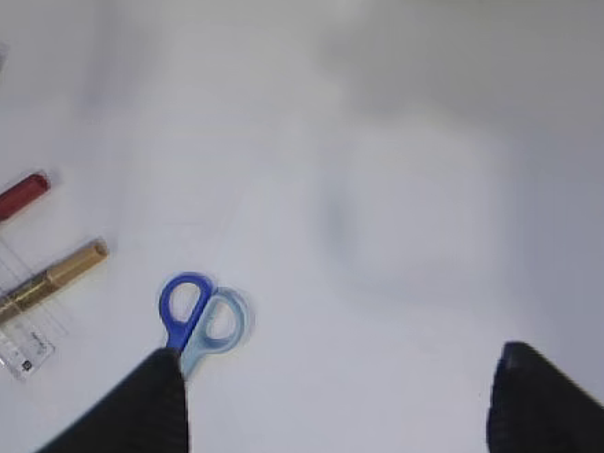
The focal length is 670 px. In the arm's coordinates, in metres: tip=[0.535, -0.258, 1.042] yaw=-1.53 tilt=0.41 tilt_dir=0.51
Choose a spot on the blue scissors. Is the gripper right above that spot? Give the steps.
Blue scissors: pixel (201, 316)
Where the gripper would land: (414, 237)
Gap right in the picture ~ -0.119 m
Gap up in the picture ~ -0.044 m
Picture right, in the arm's axes = (cos(yaw), sin(yaw)) = (cos(-1.53), sin(-1.53)) = (0.041, -0.999)
Picture up, in the arm's axes = (-sin(yaw), cos(yaw)) = (0.999, 0.041)
Move = gap right * picture right + gap up * picture up = -0.119 * (0.041, -0.999) + (-0.044) * (0.999, 0.041) = (-0.049, 0.117) m
Target = tip + move = (0.535, -0.258) + (-0.049, 0.117) = (0.486, -0.141) m
Distance to move = sqrt((-0.049)**2 + 0.117**2) = 0.127 m
Lined up (within 0.02 m)? 0.127 >= 0.02, so no
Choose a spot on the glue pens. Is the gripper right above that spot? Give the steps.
Glue pens: pixel (19, 302)
Where the gripper would land: (414, 237)
Gap right in the picture ~ -0.229 m
Gap up in the picture ~ -0.039 m
Picture right, in the arm's axes = (cos(yaw), sin(yaw)) = (cos(-1.53), sin(-1.53)) = (0.041, -0.999)
Picture up, in the arm's axes = (-sin(yaw), cos(yaw)) = (0.999, 0.041)
Move = gap right * picture right + gap up * picture up = -0.229 * (0.041, -0.999) + (-0.039) * (0.999, 0.041) = (-0.048, 0.227) m
Target = tip + move = (0.535, -0.258) + (-0.048, 0.227) = (0.487, -0.031) m
Distance to move = sqrt((-0.048)**2 + 0.227**2) = 0.232 m
Lined up (within 0.02 m)? 0.232 >= 0.02, so no
